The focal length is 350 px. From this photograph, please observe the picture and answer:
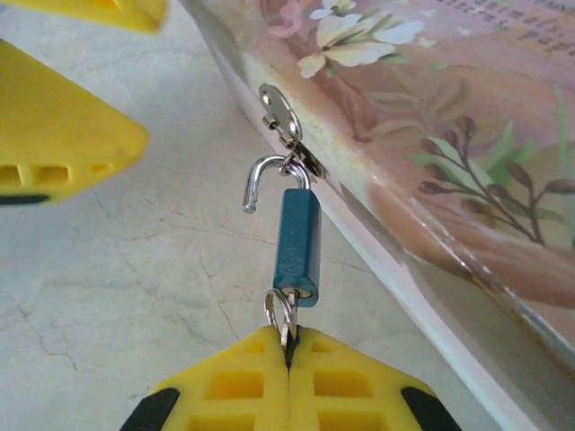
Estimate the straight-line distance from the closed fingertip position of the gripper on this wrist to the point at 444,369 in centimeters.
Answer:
6.7

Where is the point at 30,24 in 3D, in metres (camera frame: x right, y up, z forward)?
(-0.289, 0.219, 0.399)

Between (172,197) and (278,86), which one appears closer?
(278,86)

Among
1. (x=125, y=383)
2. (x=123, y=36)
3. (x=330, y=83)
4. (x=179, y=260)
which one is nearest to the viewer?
(x=330, y=83)

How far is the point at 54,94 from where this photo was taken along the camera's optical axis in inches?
4.62

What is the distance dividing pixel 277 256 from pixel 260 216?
94 mm

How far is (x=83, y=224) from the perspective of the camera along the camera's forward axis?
213 millimetres

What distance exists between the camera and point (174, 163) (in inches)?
8.54

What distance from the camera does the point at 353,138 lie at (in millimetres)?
80

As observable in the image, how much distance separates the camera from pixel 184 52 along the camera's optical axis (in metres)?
0.28

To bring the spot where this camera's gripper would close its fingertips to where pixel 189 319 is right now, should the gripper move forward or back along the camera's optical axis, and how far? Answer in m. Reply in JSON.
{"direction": "forward", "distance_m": 0.070}

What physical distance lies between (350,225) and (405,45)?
2.42 inches

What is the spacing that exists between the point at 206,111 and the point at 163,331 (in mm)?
142

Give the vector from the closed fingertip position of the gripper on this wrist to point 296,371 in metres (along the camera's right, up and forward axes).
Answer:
(0.001, 0.004, -0.023)

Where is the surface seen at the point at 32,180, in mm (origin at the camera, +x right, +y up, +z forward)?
(-79, 12, 110)

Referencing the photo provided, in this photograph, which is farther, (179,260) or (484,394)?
(179,260)

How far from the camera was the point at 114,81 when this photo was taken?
0.29m

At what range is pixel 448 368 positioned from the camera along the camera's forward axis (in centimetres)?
12.4

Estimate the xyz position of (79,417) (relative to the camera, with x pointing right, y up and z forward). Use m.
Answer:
(-0.090, -0.088, 0.154)

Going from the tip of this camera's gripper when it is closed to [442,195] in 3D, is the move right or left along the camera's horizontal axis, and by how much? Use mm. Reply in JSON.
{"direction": "right", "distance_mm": 29}

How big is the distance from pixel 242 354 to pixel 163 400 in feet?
0.07

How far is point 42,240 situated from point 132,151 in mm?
144

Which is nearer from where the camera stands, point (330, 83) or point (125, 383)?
point (330, 83)

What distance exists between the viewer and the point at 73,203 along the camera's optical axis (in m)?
0.23

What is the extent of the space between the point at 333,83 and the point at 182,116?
0.565ft

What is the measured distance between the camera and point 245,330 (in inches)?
5.99

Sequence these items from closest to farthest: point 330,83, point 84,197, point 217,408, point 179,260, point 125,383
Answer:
1. point 217,408
2. point 330,83
3. point 125,383
4. point 179,260
5. point 84,197
